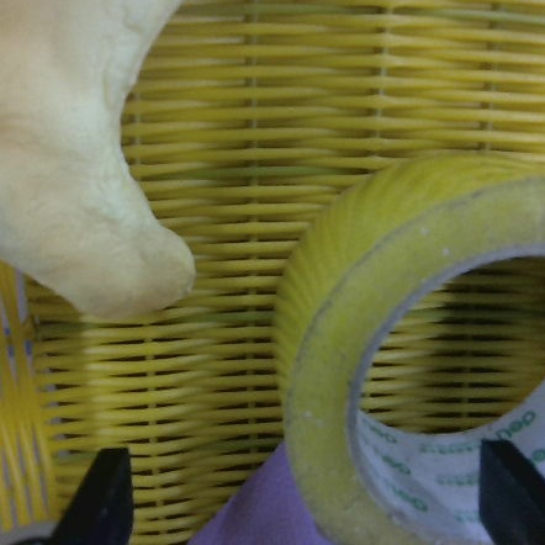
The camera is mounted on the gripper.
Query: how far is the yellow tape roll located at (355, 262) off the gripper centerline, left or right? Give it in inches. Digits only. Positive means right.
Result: +0.4
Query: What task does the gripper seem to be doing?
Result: Handling items in a basket
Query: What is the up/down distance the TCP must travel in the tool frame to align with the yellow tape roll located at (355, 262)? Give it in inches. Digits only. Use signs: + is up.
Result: +2.3
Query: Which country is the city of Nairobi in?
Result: Nairobi is in Kenya.
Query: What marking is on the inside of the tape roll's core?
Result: The white core has repeated green printed lettering and logos on it.
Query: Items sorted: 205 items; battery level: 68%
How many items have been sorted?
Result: 205 items have been sorted.
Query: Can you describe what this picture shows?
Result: A roll of yellowish tape, a pale curved object that looks like bread and something purple lie on a yellow woven surface, with dark gripper tips at the bottom edge.
